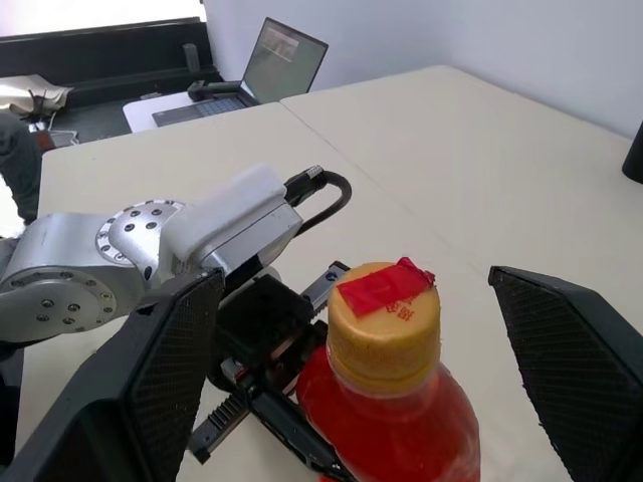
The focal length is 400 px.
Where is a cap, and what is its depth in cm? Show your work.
Location: (383, 350)
Edges: (329, 328), (439, 328)
Span in the image = 439 − 329 = 110 px
Real span ≈ 2.6 cm
Distance = focal length × real span ÷ span in the image = 400 × 2.6 ÷ 110 = 9.5 cm
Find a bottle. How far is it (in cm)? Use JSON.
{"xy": [376, 391], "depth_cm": 9.7}
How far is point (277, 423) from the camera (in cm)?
15.0
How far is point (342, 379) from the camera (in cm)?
10.1
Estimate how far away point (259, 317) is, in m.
0.168
